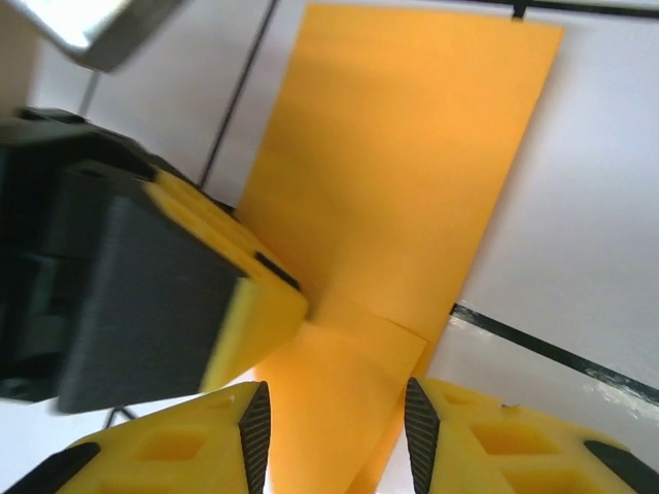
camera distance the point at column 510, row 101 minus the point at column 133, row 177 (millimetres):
24
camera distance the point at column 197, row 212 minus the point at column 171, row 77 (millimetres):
-67
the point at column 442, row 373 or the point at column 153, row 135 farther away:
point at column 153, row 135
